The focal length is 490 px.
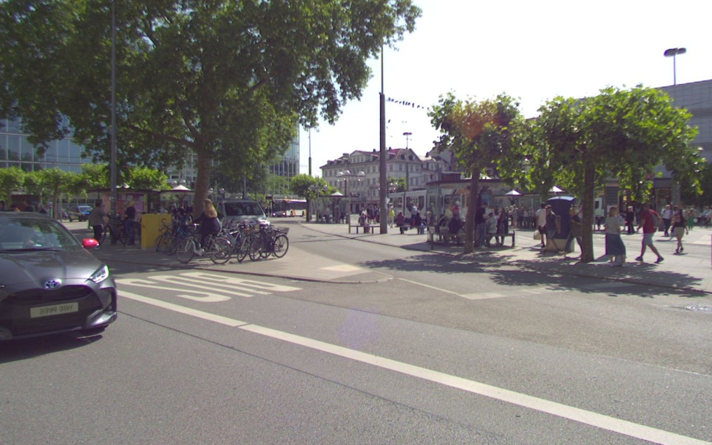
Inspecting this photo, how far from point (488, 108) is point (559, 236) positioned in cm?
529

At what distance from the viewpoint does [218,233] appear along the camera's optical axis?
13.9m

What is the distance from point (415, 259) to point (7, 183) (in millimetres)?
48345

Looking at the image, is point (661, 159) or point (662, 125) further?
point (662, 125)

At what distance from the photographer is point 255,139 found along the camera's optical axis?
2942 cm

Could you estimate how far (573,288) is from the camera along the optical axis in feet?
33.7

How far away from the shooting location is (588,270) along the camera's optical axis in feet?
42.4

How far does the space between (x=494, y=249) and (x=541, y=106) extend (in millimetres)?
6522

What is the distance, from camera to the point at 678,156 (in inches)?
457

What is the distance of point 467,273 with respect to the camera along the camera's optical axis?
12625 mm

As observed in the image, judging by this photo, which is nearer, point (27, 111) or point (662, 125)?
point (662, 125)

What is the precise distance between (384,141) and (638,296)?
20807mm

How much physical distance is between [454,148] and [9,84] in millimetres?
20832

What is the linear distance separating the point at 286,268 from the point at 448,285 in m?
4.62

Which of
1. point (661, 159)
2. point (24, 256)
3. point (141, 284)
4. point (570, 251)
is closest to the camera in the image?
point (24, 256)

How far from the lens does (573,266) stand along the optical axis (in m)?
14.0

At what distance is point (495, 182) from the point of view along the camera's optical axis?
2020cm

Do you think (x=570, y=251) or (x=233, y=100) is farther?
(x=233, y=100)

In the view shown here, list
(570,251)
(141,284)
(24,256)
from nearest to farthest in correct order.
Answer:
(24,256) → (141,284) → (570,251)

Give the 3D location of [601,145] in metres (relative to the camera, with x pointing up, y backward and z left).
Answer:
(2.03, -13.25, -6.65)

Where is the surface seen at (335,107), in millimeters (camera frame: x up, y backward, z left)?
(6347, -27772, 1164)

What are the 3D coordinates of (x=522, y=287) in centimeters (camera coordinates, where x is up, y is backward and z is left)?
(-132, -1041, -351)

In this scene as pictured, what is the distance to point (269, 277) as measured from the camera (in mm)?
11717
